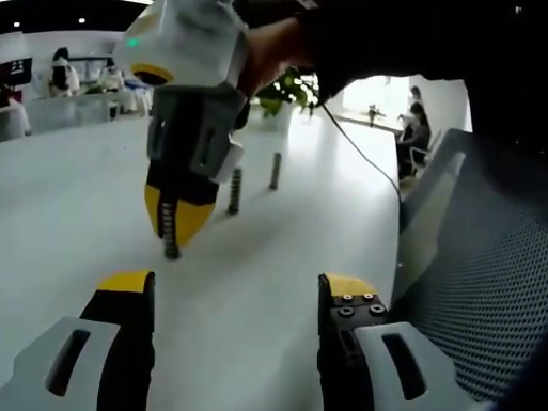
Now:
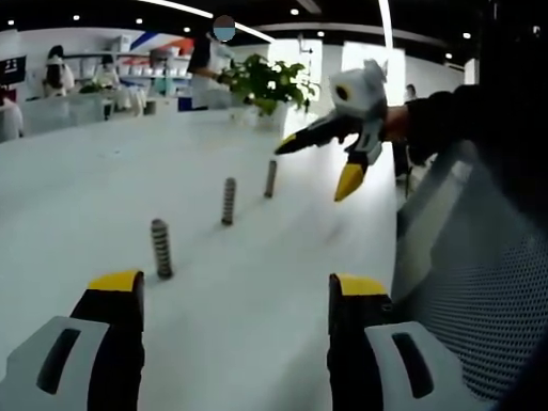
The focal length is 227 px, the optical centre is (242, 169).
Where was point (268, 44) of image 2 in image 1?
hidden
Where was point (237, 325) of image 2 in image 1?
[242, 305]
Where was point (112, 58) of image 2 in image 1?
[117, 61]
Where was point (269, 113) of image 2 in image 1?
[274, 114]
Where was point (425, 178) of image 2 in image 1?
[426, 173]
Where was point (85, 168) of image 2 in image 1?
[93, 163]
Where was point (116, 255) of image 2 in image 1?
[123, 240]
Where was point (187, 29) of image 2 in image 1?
hidden
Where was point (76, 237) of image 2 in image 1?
[83, 224]
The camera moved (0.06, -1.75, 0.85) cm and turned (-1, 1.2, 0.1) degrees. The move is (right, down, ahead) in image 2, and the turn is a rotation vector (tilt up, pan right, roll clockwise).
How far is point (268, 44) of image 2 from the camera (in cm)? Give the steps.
Same point in image 1: hidden, so can't triangulate
Depth ≈ 502.8 cm
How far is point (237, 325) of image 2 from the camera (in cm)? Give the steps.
Same point in image 1: (242, 305)
Lens distortion: too large to triangulate
Depth ≈ 14.2 cm
